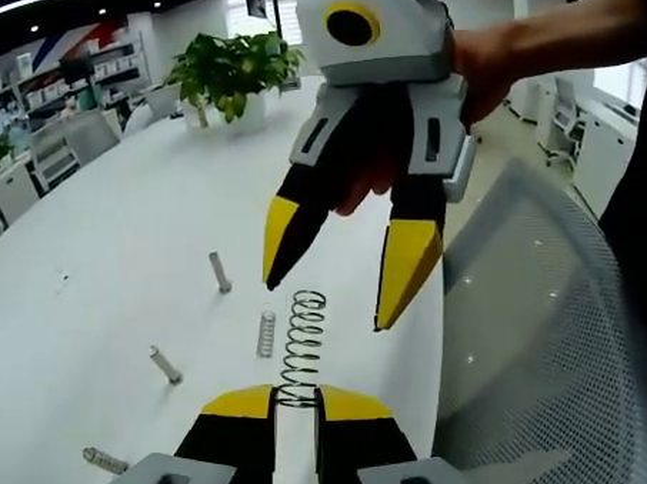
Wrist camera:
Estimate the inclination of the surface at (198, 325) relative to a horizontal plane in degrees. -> 0 deg
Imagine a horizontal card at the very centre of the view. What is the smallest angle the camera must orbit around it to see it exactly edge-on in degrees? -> 39 deg
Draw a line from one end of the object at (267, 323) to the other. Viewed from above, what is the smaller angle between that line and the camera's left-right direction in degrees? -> 88 deg
